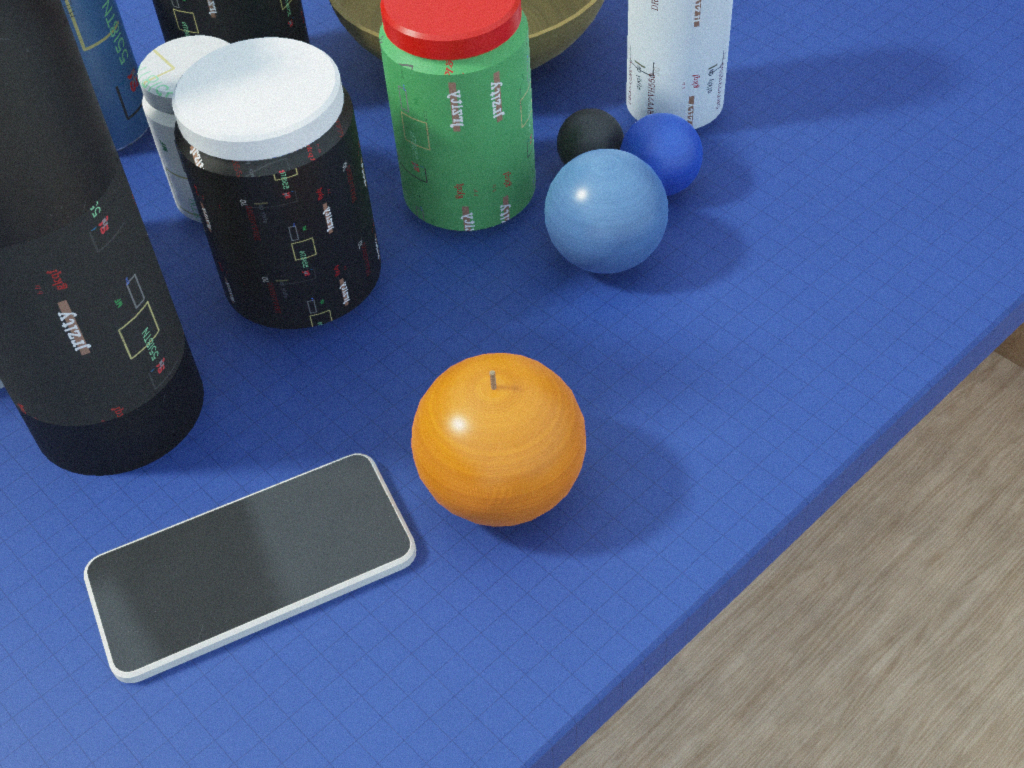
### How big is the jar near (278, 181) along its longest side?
14.9 centimetres

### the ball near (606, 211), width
6.4 centimetres

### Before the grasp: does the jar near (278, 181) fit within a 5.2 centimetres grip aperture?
nope

